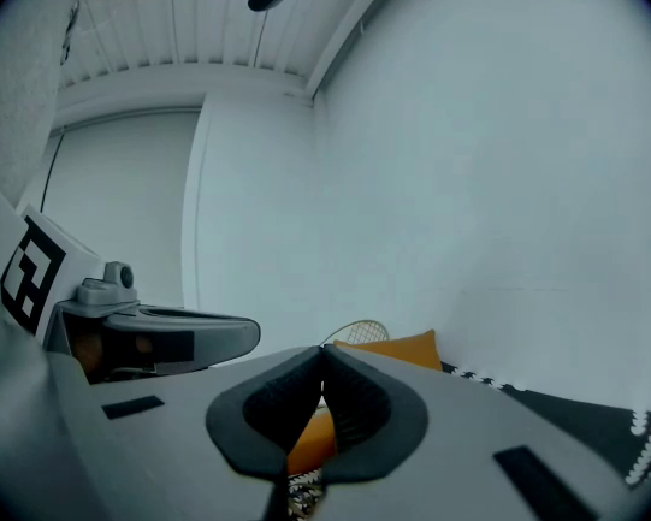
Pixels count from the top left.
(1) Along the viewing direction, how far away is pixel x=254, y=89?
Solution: I'd estimate 1.31 m.
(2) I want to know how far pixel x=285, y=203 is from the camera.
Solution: Approximately 1.39 m.
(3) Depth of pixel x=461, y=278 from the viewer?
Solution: 0.56 m.
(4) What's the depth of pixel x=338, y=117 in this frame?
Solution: Approximately 1.28 m.
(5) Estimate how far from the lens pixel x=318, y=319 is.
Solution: Maybe 1.40 m.
